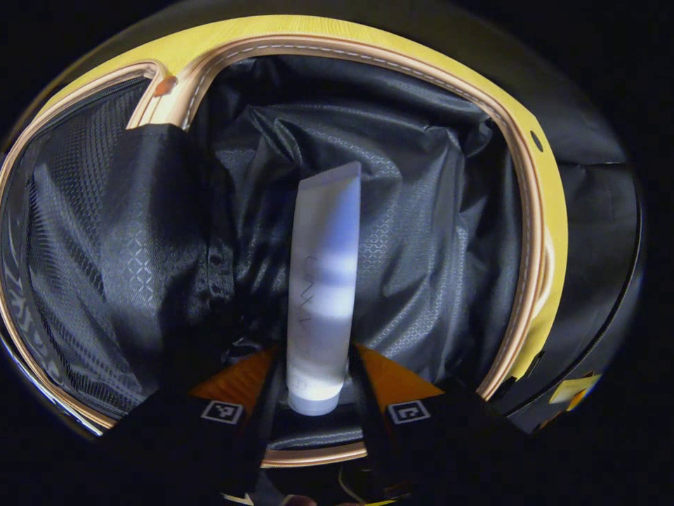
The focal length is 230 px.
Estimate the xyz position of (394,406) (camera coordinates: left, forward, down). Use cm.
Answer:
(-2.4, 6.5, 6.7)

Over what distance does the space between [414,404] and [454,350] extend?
0.13 meters

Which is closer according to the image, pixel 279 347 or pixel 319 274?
pixel 319 274

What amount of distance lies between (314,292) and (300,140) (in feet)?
0.36

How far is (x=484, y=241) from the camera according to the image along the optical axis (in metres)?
0.15

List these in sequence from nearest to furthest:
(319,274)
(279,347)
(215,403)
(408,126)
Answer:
(215,403)
(319,274)
(279,347)
(408,126)

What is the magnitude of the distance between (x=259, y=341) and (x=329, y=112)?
0.605 feet

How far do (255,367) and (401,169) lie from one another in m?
0.17

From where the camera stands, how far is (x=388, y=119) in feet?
0.46

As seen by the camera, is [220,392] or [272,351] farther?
[272,351]

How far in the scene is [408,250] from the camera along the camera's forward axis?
0.16 m

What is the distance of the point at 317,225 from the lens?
100 millimetres

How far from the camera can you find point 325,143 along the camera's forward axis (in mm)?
131

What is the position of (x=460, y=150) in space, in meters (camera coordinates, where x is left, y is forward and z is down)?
(-0.111, 0.157, -0.103)

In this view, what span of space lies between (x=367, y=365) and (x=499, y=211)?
6.17 inches

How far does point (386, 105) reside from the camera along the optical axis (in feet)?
0.42

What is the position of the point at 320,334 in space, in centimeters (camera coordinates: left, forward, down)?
(0.7, 10.0, 4.4)

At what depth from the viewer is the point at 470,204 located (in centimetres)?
16.2

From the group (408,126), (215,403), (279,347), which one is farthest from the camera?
(408,126)

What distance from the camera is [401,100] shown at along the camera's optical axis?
0.12 metres

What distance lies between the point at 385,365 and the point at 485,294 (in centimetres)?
10.6

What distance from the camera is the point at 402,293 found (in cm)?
15.9

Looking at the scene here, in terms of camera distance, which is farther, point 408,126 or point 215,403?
point 408,126
